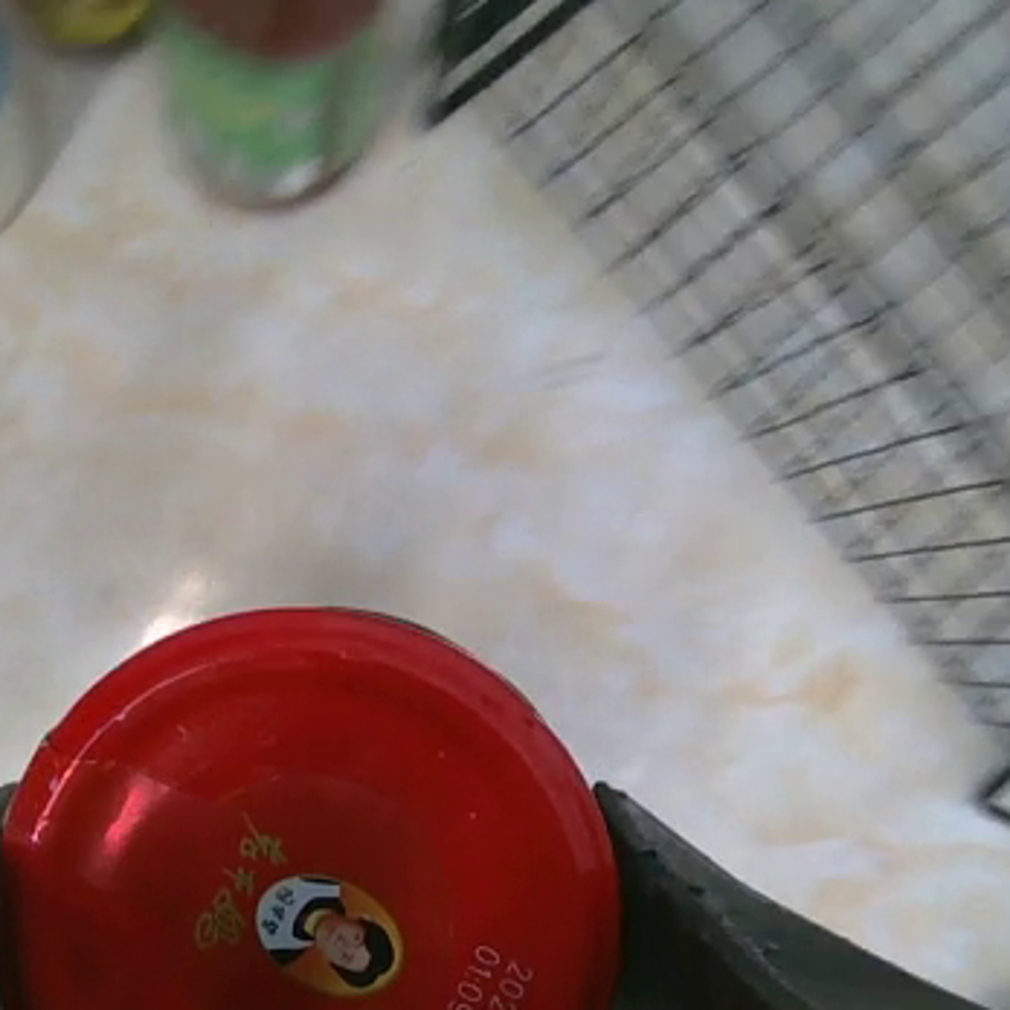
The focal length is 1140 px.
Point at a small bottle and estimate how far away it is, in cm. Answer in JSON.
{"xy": [271, 53], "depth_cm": 21.9}
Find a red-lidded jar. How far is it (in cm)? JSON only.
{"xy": [314, 901], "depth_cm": 11.5}
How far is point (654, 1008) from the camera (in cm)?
10.6
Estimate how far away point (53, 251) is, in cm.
30.1
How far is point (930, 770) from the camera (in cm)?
32.2
